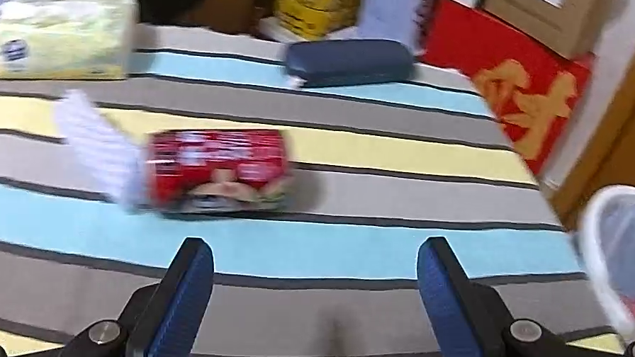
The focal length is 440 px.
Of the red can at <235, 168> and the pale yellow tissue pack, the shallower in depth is the red can.
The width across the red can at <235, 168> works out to 4.7 cm.
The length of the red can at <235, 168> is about 8.1 cm.
